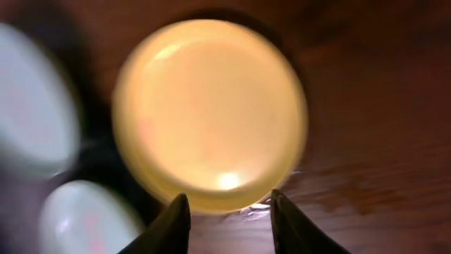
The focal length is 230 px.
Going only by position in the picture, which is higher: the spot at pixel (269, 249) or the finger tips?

the finger tips

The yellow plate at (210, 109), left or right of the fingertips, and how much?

1.4 centimeters to the left

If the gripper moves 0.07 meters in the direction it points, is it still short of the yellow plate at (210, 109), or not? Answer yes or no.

yes

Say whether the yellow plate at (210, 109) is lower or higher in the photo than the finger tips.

higher

